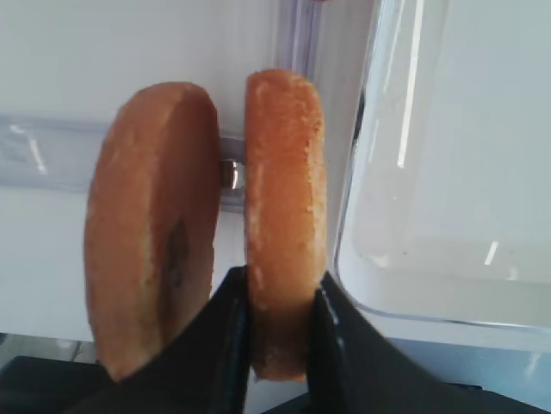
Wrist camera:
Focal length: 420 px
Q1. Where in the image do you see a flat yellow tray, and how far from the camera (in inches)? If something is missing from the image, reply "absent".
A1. absent

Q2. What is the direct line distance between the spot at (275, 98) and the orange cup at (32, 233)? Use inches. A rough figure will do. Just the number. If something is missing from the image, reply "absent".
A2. absent

Q3. From the camera's point of view, is the spot at (397, 95) more than 3.2 in away? Write 1 for yes and 0 for no.
A3. 1

Q4. Let me know the depth of the spot at (273, 176). Use inches. A rough figure will do. Just the number.
A4. 4

